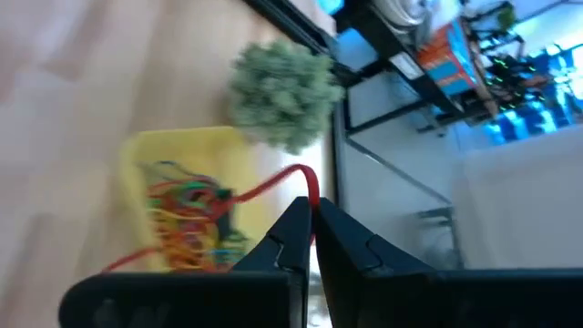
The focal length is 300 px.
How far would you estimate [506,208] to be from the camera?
3018 millimetres

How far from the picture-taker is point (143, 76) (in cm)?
34.3

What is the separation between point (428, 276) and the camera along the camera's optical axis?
0.041 meters

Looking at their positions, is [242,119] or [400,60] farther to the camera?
[400,60]

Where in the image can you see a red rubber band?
(264, 186)

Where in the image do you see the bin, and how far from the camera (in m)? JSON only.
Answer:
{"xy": [178, 182], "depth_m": 0.325}

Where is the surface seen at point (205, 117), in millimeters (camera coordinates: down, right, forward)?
(-58, -110, 390)

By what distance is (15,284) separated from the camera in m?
0.221

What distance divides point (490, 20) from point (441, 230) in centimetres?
243.0

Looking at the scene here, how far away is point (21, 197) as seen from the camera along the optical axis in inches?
9.31

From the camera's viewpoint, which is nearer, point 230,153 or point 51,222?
point 51,222

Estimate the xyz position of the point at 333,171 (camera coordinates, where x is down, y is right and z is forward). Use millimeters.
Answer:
(18, 85, 569)

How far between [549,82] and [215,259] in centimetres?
440.7

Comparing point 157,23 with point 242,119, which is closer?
point 242,119

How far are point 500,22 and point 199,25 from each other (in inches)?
159.75

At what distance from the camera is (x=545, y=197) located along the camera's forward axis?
281.2 centimetres

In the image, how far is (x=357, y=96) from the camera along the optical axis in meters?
2.747

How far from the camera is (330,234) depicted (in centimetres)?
8.3

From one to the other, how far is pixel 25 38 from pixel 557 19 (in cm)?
461.7
